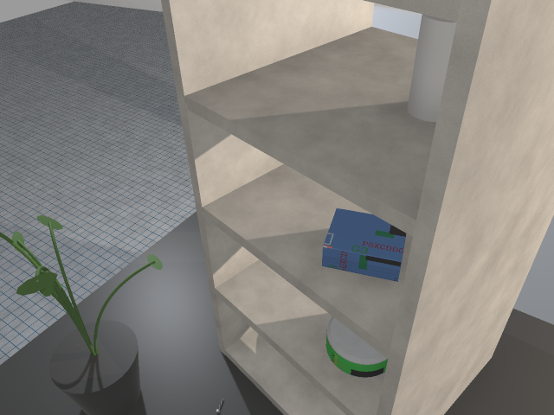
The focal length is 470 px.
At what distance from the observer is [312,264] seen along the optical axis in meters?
0.496

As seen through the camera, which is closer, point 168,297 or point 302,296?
point 302,296

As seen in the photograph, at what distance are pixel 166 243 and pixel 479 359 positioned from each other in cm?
62.4

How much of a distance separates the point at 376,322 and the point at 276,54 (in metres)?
0.321

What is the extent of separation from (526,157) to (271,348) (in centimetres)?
50.9

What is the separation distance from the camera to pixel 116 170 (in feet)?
7.771

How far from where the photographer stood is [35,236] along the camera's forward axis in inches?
78.25

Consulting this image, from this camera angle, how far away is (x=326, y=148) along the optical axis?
1.307 ft

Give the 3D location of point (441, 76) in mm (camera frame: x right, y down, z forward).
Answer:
(140, -112, 403)

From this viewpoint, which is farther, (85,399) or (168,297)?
(168,297)

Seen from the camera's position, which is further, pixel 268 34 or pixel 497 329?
pixel 497 329

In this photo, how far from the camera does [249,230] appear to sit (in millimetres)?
541

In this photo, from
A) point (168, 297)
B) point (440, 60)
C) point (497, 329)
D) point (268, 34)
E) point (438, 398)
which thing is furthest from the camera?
point (168, 297)

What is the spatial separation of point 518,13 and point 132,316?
76.2cm

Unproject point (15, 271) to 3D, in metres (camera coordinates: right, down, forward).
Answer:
(-1.015, 0.250, 1.826)

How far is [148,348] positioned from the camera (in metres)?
0.782

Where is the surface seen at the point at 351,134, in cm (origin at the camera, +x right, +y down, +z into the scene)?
(6.6, -6.4, 41.5)

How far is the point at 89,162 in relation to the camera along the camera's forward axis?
2.439 m

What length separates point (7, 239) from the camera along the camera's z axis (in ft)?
1.596

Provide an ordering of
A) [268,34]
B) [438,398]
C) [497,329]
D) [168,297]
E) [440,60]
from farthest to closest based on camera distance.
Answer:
[168,297] > [497,329] > [438,398] > [268,34] > [440,60]

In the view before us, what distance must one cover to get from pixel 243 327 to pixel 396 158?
0.476 metres

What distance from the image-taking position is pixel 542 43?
11.49 inches

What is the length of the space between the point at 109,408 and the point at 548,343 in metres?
0.688
